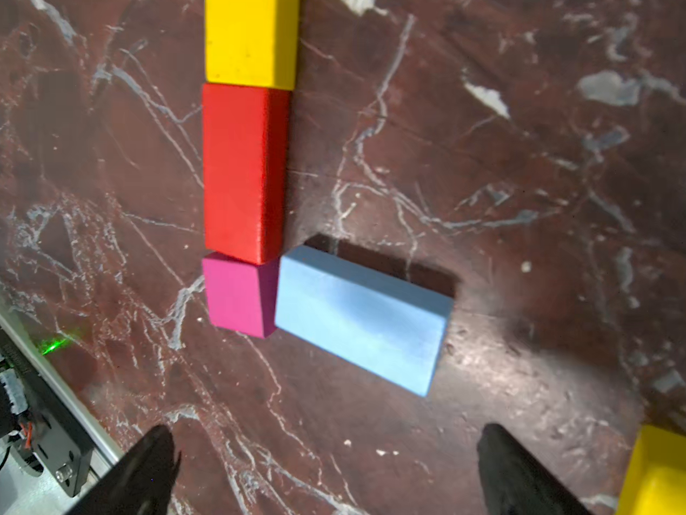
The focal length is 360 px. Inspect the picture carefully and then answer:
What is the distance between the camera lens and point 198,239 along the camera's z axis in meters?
0.171

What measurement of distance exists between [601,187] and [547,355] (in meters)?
0.049

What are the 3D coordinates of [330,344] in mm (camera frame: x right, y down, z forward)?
(-5, 29, 134)

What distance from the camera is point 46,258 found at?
0.797 feet

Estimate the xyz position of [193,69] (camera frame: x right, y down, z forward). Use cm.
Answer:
(-6.3, -7.3, 14.5)

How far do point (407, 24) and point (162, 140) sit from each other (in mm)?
119

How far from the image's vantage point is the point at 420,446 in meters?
0.147

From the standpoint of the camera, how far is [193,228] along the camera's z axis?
0.171 m

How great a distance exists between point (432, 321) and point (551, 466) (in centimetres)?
6.2

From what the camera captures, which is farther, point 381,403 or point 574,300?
point 381,403

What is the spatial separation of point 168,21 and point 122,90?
0.044m

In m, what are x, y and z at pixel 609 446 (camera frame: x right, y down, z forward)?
(0.079, 0.052, 0.117)

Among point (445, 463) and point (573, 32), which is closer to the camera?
point (573, 32)

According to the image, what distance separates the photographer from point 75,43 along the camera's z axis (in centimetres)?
17.2

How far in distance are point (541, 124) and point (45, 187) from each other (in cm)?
27.1

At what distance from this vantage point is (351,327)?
0.128 m

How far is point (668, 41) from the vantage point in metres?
0.085

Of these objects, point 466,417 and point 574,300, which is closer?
point 574,300

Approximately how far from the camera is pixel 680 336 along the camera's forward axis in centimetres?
10.1

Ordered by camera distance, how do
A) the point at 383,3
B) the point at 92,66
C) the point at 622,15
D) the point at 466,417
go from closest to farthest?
the point at 622,15
the point at 383,3
the point at 466,417
the point at 92,66

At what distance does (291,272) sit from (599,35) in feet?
0.354

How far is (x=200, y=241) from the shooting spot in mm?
171

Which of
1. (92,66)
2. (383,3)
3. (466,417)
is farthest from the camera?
(92,66)
